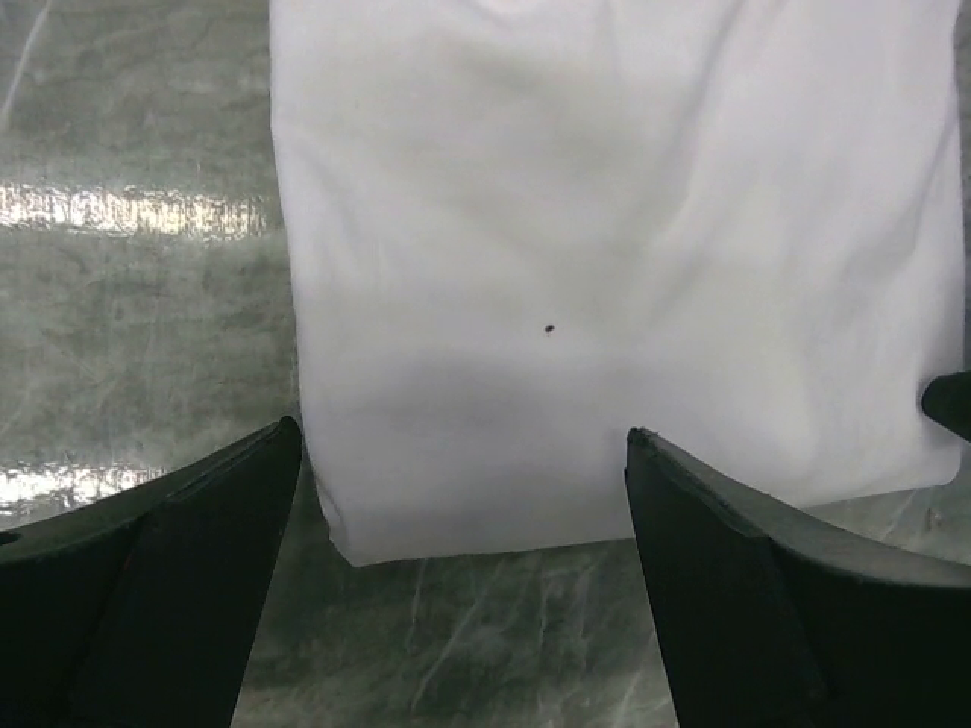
From the fingertips, the distance to the white cloth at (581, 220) comes to 7.2 cm.
